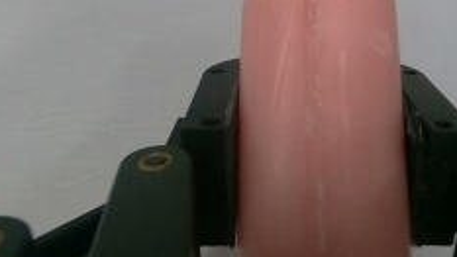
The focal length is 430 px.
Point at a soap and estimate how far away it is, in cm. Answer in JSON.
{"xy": [324, 206], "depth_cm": 7.5}
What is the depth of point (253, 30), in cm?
8.5
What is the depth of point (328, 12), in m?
0.081
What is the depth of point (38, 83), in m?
0.124
